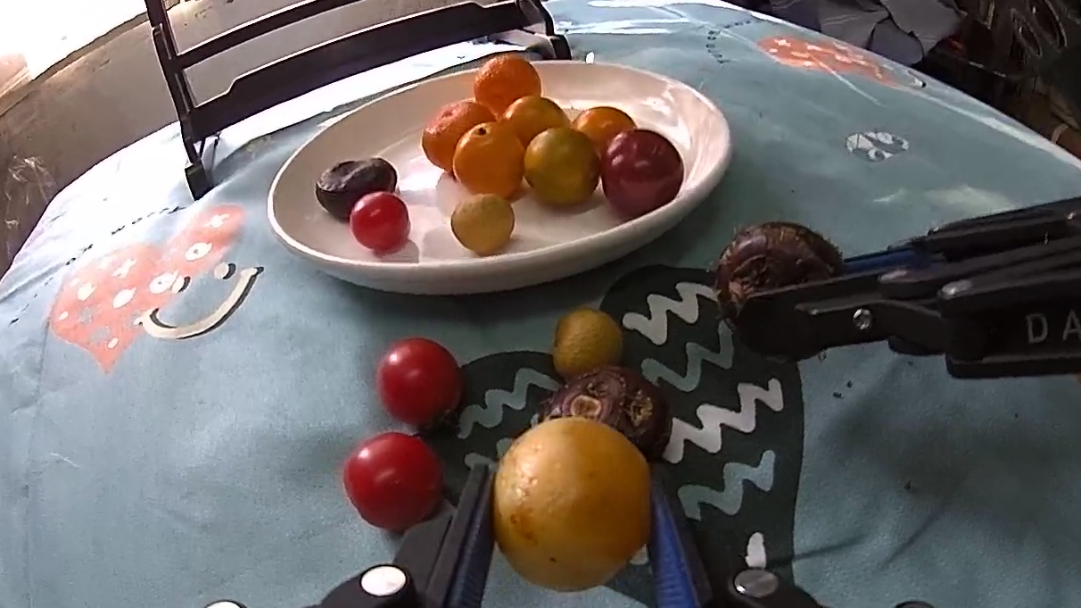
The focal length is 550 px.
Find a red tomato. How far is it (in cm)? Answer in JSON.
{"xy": [381, 217], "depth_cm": 24.3}
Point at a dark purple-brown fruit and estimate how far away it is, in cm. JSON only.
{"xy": [614, 395], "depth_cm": 16.7}
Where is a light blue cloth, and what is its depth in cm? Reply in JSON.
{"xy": [153, 471], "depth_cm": 17.2}
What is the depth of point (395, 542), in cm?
15.8
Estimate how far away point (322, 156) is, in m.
0.309
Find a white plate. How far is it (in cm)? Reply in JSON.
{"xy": [579, 249], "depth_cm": 19.7}
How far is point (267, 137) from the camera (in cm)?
40.6
